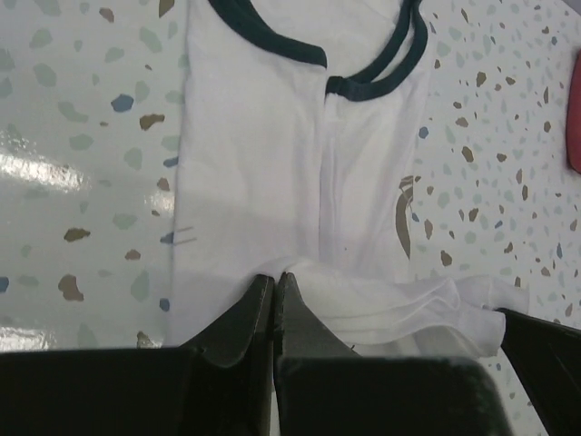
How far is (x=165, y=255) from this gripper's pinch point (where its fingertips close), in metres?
0.143

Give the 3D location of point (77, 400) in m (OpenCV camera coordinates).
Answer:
(-0.019, 0.015, 0.030)

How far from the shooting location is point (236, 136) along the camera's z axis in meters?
0.291

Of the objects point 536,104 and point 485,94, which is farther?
point 536,104

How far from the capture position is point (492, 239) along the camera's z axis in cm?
42.1

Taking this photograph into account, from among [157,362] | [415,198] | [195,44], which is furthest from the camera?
[415,198]

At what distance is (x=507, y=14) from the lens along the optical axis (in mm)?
466

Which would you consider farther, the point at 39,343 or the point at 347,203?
the point at 347,203

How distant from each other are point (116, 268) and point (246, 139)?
14.0 centimetres

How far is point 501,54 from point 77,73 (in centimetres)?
48.2

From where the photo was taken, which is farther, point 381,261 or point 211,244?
point 381,261

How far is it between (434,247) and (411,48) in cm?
21.1

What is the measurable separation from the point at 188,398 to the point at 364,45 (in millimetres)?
383

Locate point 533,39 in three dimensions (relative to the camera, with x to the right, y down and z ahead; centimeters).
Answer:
(33.0, -25.3, 48.7)

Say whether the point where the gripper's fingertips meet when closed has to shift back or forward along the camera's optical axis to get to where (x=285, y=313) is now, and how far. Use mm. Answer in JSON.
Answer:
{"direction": "back", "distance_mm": 52}

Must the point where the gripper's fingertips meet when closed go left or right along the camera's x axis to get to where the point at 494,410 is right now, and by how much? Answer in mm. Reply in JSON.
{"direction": "right", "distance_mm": 25}

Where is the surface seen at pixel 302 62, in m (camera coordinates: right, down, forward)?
(0.006, -0.145, 0.323)

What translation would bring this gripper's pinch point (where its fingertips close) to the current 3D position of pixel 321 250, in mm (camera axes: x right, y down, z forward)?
(31, 2, 170)

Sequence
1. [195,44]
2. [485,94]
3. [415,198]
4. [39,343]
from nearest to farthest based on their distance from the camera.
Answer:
[39,343] < [195,44] < [415,198] < [485,94]

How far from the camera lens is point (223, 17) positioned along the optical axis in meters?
0.290

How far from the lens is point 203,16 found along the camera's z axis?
285 mm

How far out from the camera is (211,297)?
0.896ft

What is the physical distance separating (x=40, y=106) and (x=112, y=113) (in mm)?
43

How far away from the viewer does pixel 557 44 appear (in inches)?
20.22

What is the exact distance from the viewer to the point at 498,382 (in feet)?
1.338

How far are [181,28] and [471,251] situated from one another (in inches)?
14.51

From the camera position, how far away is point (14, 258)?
0.726 ft
